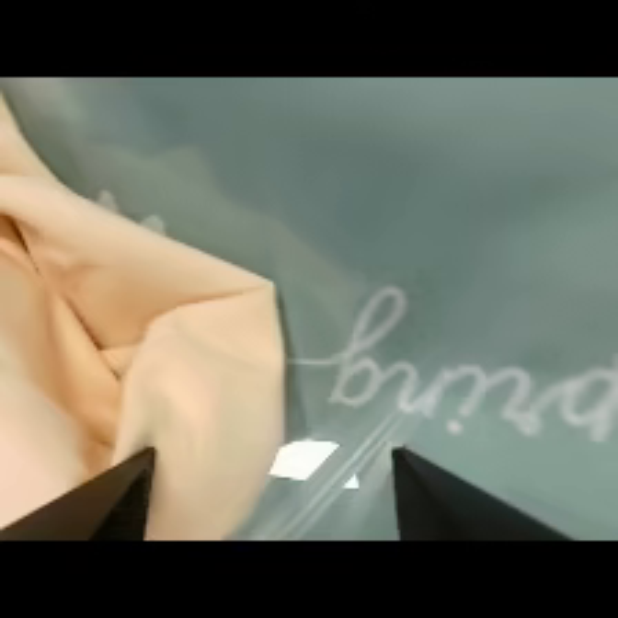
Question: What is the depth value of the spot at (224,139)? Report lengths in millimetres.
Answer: About 193 millimetres.

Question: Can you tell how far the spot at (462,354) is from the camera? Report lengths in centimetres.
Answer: Estimated at 17.7 centimetres.

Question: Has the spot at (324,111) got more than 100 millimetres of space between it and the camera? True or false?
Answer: true

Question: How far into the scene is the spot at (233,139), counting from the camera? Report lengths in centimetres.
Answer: About 19.1 centimetres.

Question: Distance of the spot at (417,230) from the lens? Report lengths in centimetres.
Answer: Maybe 17.1 centimetres.

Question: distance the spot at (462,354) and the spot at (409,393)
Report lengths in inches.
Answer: Best guess: 0.9 inches.

